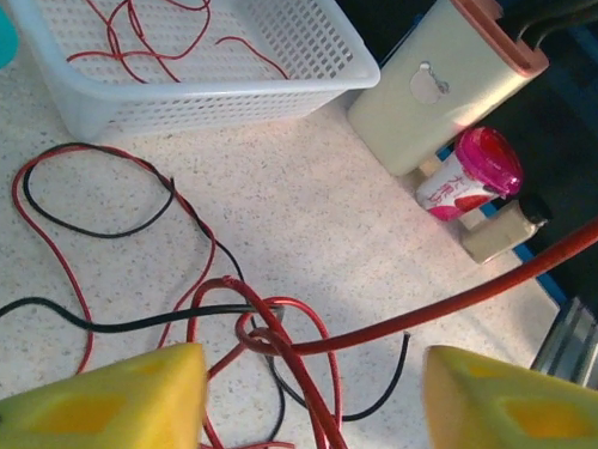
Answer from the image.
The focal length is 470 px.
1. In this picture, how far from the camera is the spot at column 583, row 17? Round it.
~18 in
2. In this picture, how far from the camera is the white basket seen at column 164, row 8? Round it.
~21 in
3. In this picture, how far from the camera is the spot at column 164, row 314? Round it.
~14 in
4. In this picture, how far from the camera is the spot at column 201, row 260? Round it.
~16 in
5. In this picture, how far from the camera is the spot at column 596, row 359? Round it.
~25 in
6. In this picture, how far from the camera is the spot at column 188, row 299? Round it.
~15 in
